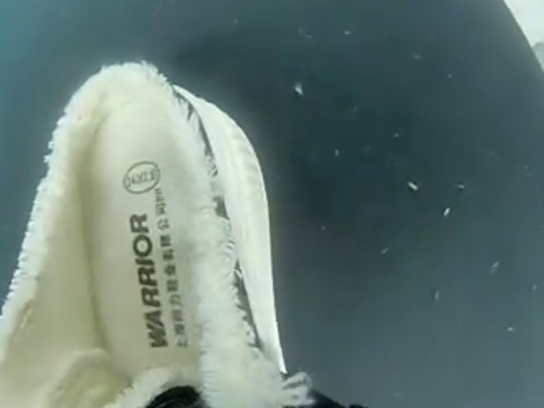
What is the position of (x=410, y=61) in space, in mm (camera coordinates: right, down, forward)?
(68, -73, 152)

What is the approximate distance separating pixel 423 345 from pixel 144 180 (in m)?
0.133

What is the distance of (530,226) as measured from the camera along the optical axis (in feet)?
0.440

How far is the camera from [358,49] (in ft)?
0.511

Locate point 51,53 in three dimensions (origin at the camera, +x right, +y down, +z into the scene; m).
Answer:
(-0.143, -0.107, 0.180)

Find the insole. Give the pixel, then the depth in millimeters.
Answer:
(149, 276), 115 millimeters

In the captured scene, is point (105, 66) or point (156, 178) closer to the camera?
point (156, 178)

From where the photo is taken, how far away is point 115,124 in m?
0.118

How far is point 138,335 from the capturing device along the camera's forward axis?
0.359ft

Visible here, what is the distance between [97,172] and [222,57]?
0.283ft

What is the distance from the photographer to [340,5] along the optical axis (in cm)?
16.1

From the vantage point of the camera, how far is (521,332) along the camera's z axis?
0.416 feet

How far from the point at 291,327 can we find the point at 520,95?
16.9cm

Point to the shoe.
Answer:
(84,392)

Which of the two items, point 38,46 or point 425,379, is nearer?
point 425,379

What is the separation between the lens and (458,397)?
0.413 feet

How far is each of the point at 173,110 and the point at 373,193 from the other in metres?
0.087

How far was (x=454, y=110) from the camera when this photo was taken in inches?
5.76
